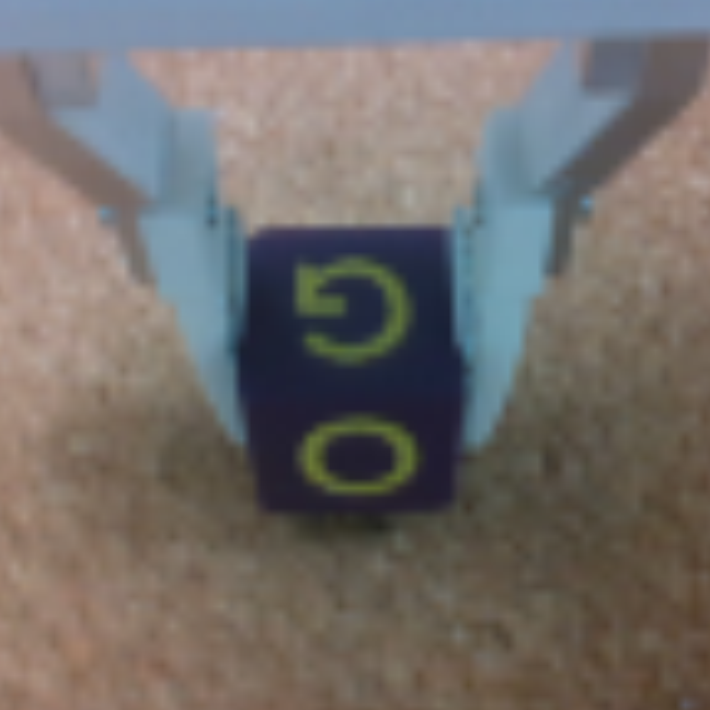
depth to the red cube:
Not in frame
